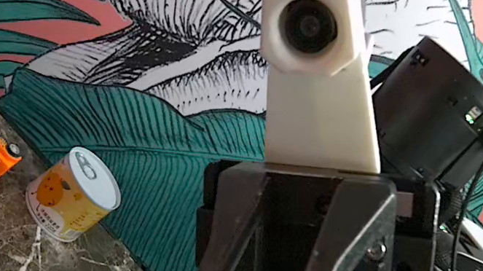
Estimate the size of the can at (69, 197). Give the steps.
Actual size ≈ 9.0 cm
Edges: (38, 224), (106, 167)
Size in pixels = √((106 - 38)² + (224 - 167)²) = 89 px
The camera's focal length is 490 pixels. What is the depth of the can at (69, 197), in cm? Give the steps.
Distance = focal length × actual size / size in pixels = 490 × 9.0 / 89 = 49.6 cm
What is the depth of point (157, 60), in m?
0.630
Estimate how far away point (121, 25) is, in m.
0.612
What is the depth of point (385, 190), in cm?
18.1
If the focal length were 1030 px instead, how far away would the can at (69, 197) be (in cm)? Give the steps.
Distance = focal length × actual size / size in pixels = 1030 × 9.0 / 89 = 104.2 cm
